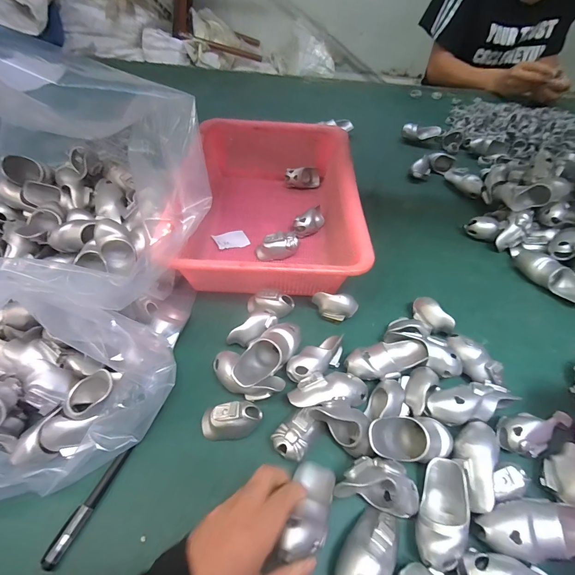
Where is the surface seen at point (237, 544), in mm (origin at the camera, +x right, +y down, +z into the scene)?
(-32, 166, 210)

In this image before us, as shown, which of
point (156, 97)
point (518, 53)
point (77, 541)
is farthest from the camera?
point (518, 53)

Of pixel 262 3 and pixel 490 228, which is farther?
pixel 262 3

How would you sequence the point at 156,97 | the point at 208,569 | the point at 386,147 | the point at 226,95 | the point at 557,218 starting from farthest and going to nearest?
the point at 226,95 > the point at 386,147 > the point at 557,218 > the point at 156,97 > the point at 208,569

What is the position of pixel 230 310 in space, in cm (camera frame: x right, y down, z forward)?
(-7.7, 3.1, 44.2)

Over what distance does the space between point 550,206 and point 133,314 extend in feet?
2.013

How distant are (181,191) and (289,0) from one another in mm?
1694

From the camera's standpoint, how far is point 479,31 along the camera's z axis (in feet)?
3.354

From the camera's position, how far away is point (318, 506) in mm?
257

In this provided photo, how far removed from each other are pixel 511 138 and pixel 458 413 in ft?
2.236

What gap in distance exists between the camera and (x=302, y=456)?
299 mm

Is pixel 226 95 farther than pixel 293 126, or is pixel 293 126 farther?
pixel 226 95

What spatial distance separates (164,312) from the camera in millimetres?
397

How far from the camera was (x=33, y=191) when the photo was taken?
0.452 m

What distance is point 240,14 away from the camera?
153.6 cm

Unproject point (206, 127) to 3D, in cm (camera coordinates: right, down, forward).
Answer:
(-13.7, -27.0, 55.1)

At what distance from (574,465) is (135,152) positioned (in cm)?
57.4

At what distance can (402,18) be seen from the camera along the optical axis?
1520mm

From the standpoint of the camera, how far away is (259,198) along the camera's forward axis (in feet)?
1.907

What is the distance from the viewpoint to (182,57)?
1.387 m

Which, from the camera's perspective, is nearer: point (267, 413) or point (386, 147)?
point (267, 413)

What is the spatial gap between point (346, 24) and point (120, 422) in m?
1.937

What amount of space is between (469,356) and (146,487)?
36.1 cm
